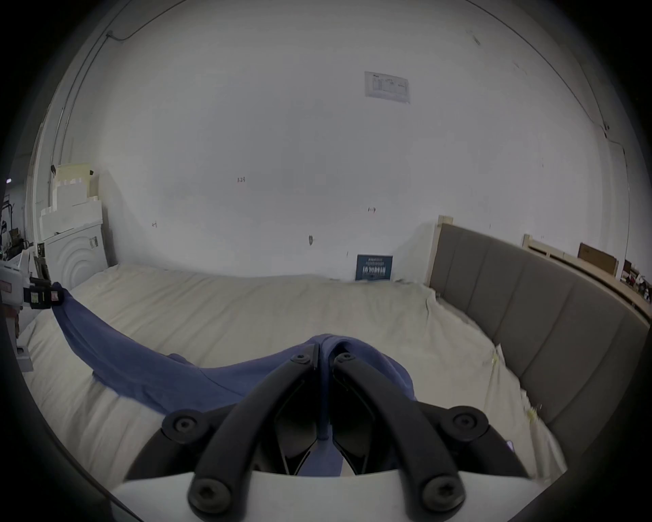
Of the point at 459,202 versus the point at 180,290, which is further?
the point at 459,202

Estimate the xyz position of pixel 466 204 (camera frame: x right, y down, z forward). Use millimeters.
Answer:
(739, -300, 812)

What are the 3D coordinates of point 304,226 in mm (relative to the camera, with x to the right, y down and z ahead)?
(-98, -161, 865)

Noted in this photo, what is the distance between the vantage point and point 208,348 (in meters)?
0.40

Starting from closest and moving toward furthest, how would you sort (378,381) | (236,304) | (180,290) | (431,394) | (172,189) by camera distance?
1. (378,381)
2. (431,394)
3. (236,304)
4. (180,290)
5. (172,189)

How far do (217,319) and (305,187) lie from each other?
634 mm

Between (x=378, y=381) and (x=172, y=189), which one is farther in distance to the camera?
(x=172, y=189)

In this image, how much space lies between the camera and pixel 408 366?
38.1cm

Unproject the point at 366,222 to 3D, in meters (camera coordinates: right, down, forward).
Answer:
(0.183, -0.179, 0.858)

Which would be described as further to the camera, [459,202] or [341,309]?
[459,202]

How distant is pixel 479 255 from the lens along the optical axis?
0.49 metres

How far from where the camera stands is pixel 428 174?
77.8 cm

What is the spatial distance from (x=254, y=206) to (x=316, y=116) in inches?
19.98

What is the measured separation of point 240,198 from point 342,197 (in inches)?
18.66

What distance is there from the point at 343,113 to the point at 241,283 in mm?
888

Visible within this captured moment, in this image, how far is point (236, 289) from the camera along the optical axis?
737 mm

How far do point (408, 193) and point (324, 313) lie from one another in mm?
649

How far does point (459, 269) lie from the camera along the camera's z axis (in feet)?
1.95

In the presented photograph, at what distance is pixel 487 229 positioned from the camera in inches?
33.32

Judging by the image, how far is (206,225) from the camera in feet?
2.81

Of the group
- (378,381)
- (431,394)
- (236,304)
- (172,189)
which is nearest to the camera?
(378,381)

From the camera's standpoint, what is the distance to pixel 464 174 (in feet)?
2.50

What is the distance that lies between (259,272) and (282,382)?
0.92 m
